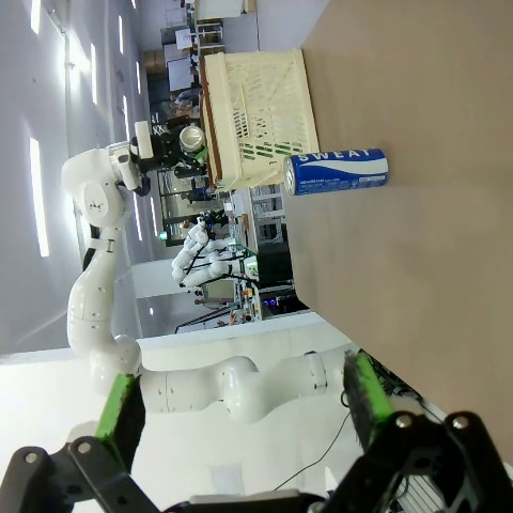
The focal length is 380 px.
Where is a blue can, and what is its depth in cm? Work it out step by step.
Location: (338, 172)
Endpoints: (334, 152), (338, 190)
Size in the image = sqrt((338 - 334)^2 + (190 - 152)^2) = 38 px
Physical size ≈ 4.9 cm
Distance = focal length * physical size / size in the image = 380 * 4.9 / 38 = 49.0 cm
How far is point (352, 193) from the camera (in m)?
0.60
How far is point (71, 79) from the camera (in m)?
3.84
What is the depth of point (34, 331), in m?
2.64
